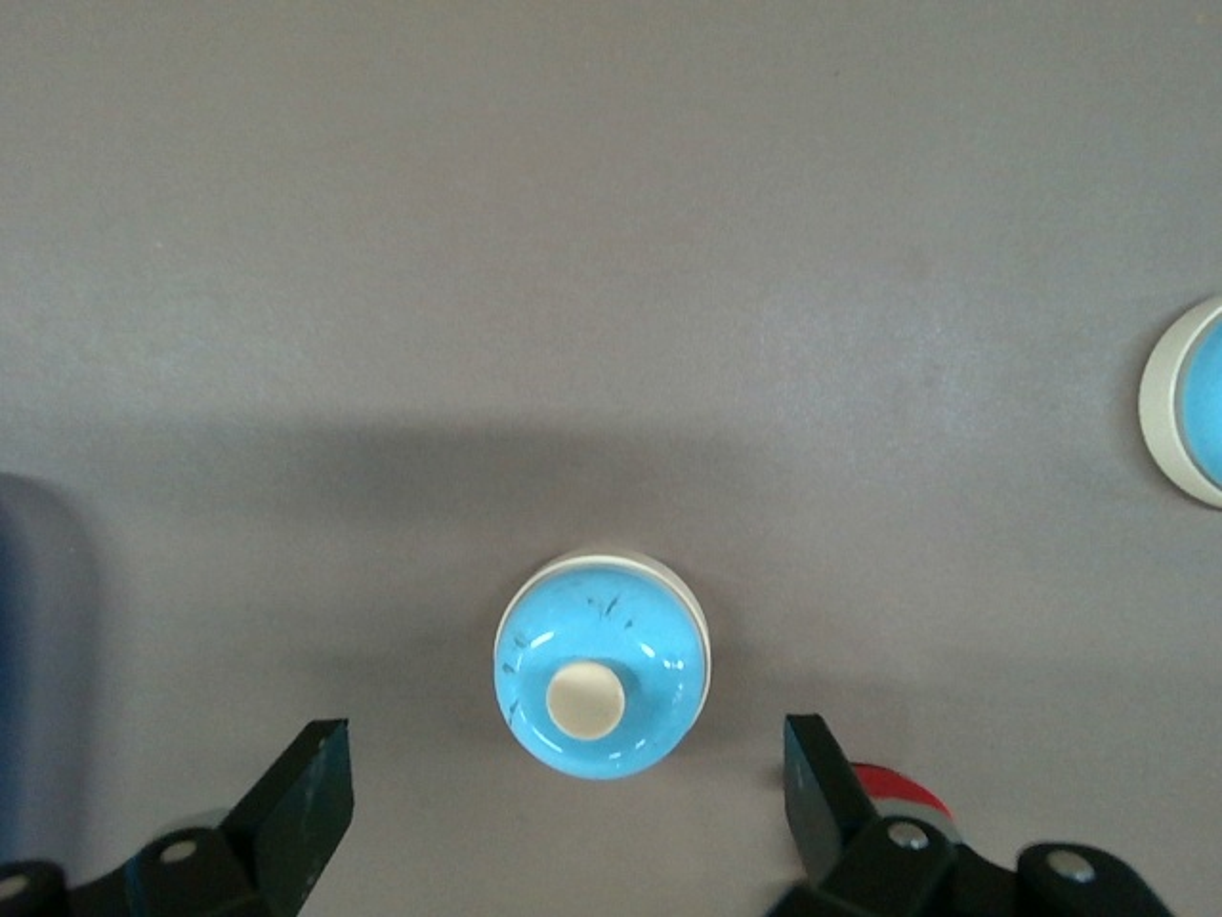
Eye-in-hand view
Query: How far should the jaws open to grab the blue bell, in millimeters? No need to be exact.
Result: Around 58 mm
